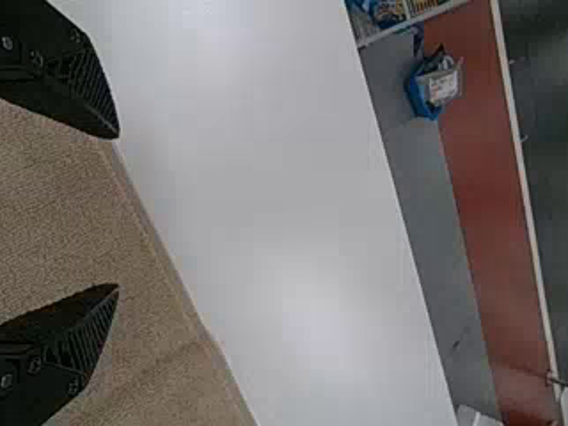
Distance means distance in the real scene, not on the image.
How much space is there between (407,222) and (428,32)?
37.34 inches

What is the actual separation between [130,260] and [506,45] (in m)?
2.933

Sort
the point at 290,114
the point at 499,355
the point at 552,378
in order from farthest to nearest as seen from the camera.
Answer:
the point at 552,378, the point at 499,355, the point at 290,114

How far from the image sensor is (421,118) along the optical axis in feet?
6.196

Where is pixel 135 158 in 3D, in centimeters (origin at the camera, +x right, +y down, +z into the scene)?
(-9.6, -3.5, 24.3)

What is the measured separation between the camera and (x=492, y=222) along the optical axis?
2.392 meters

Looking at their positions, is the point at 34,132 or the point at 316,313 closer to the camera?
the point at 34,132

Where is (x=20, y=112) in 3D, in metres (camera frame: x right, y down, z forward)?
(-0.145, -0.055, 0.201)

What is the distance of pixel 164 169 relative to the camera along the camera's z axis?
10.06 inches

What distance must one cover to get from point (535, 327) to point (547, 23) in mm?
2216

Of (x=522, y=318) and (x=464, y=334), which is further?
(x=522, y=318)

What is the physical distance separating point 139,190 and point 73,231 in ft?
0.154

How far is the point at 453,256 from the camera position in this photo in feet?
6.861

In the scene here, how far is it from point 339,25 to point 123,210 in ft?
0.847

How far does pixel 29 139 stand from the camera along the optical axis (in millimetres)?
204

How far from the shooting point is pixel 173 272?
25.9cm

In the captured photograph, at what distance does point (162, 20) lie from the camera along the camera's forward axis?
25.2 centimetres

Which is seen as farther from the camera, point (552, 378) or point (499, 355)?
point (552, 378)

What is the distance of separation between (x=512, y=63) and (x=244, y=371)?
9.598 ft

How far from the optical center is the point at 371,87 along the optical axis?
1.645 meters

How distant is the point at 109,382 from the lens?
232mm

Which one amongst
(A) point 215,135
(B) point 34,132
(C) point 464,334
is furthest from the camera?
(C) point 464,334

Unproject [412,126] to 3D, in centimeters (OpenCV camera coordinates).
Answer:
(60.2, -40.5, 184.0)
